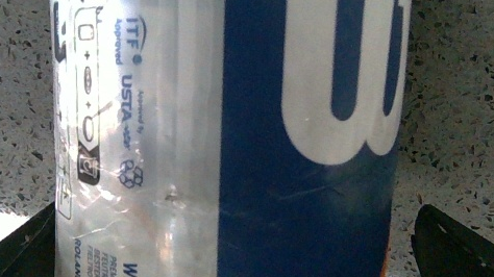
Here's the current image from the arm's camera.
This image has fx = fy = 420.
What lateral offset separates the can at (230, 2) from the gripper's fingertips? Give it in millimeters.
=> left: 3 millimetres
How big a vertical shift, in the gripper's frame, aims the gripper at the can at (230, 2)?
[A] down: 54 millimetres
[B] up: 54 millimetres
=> B
